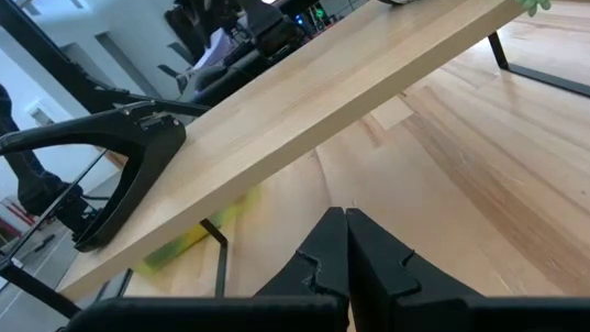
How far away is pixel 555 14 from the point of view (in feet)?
1.375

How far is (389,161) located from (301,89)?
0.560 ft

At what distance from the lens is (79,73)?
0.678 meters

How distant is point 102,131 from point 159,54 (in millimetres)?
4323

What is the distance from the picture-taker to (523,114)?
32.2cm

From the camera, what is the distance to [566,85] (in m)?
0.317

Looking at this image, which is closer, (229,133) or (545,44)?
(229,133)

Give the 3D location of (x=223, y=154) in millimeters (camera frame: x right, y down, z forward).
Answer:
(-48, -8, 247)

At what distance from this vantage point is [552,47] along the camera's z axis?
373mm

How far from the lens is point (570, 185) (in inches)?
9.50

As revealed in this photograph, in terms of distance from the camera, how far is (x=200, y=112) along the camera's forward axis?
2.437 feet

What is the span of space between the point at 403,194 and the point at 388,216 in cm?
2.8

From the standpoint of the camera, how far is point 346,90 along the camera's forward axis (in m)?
0.205

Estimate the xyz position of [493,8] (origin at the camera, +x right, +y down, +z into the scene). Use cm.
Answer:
(10.2, -8.1, 17.6)

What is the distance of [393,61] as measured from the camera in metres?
0.199

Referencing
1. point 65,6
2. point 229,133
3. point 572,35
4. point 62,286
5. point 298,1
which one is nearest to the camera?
point 62,286

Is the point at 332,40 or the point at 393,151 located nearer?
the point at 332,40

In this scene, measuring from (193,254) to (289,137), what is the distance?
334mm

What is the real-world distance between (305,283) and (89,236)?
0.228 meters

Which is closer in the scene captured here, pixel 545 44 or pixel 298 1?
pixel 545 44

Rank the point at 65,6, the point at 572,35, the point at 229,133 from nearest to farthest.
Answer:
the point at 229,133 < the point at 572,35 < the point at 65,6

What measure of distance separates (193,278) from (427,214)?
285 mm

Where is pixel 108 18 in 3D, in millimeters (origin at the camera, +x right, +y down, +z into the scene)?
(-2002, -1590, 3915)
